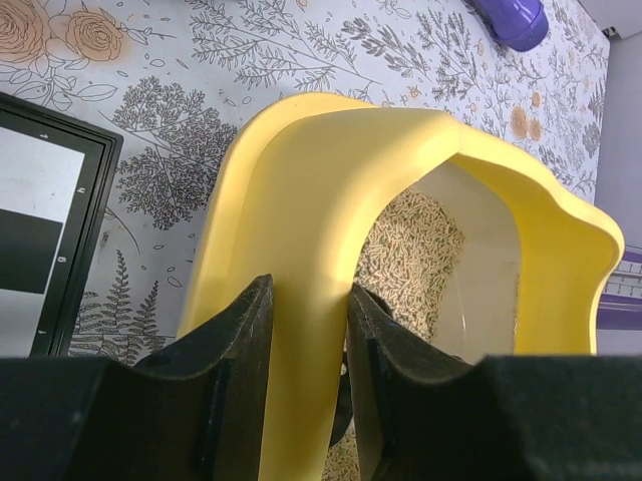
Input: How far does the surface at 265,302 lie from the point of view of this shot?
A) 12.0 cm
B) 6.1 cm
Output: A
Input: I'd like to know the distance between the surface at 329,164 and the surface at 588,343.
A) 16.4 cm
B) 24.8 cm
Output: B
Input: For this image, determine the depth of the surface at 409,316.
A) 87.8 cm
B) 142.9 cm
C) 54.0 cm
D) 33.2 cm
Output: D
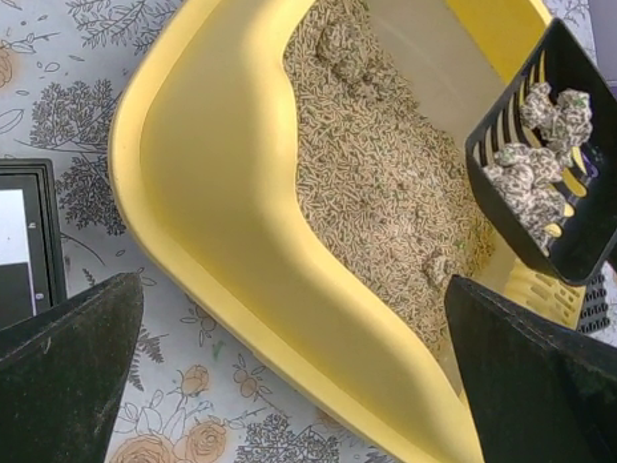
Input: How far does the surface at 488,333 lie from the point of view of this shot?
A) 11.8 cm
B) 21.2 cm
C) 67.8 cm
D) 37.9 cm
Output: A
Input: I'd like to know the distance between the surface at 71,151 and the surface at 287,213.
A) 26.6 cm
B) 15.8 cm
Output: B
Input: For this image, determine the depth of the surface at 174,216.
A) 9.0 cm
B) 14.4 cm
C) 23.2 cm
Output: C
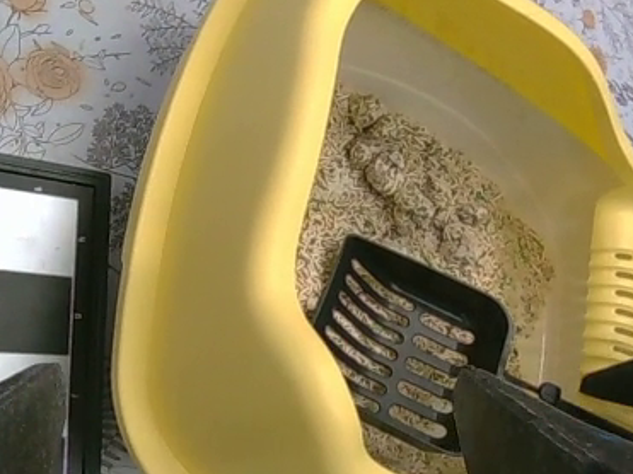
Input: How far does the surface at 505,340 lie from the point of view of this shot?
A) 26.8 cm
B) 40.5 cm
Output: B
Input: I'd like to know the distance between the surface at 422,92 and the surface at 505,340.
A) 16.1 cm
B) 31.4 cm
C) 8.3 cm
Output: A
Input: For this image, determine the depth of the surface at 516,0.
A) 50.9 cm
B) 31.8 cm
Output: B
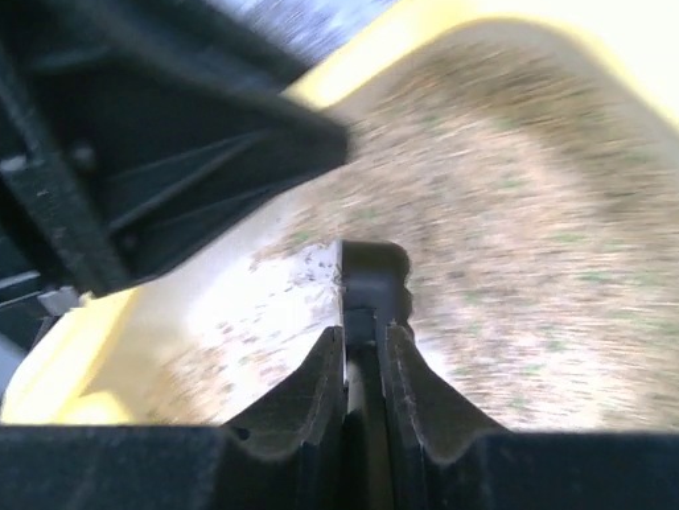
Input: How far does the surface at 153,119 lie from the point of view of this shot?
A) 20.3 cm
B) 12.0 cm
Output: B
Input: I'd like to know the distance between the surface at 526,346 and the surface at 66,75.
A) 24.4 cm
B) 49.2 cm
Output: A
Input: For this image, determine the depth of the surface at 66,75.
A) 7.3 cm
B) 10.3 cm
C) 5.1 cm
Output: B
